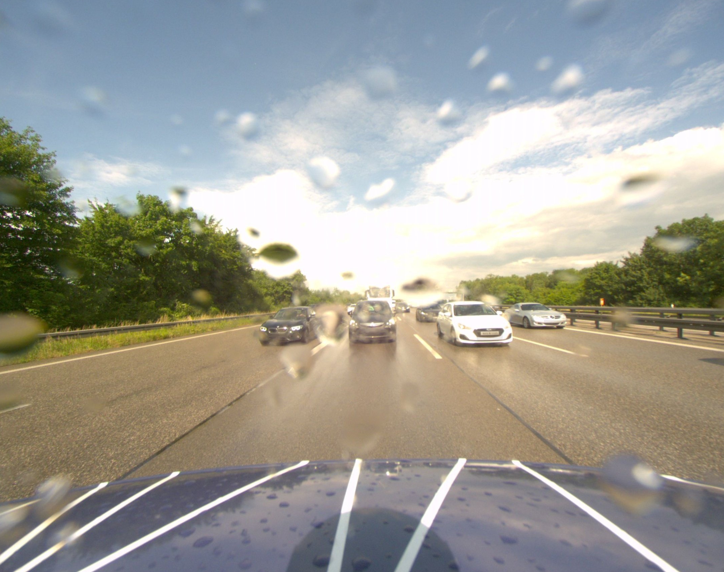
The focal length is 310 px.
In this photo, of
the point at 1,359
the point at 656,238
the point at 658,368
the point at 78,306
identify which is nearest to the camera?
the point at 658,368

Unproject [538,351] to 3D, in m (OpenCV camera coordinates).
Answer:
(5.29, 2.01, 9.13)

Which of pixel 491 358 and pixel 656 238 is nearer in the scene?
pixel 491 358

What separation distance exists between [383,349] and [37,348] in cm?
1170

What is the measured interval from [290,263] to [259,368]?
4316 centimetres

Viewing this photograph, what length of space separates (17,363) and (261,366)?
781 cm

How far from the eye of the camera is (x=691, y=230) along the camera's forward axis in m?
38.6

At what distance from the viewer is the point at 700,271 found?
3461 cm

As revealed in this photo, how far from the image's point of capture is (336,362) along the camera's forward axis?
837 centimetres

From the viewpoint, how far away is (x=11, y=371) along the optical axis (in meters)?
8.51

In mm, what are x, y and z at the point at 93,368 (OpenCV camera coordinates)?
(-7639, 2357, 8459)

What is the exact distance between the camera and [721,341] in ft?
35.1

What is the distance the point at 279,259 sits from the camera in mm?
51169

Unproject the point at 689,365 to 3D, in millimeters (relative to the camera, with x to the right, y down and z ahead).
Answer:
(7466, 1825, 6963)

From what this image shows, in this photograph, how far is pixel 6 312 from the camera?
40.3 feet

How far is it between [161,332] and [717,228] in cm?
5351

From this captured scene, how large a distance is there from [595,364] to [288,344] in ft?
29.6

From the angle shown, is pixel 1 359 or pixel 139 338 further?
pixel 139 338

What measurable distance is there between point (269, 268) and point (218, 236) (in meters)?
22.7

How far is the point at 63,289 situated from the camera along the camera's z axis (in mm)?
14486

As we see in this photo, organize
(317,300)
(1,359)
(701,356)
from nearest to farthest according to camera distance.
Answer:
(701,356)
(1,359)
(317,300)

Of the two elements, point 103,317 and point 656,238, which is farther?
point 656,238

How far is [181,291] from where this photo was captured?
23.1m
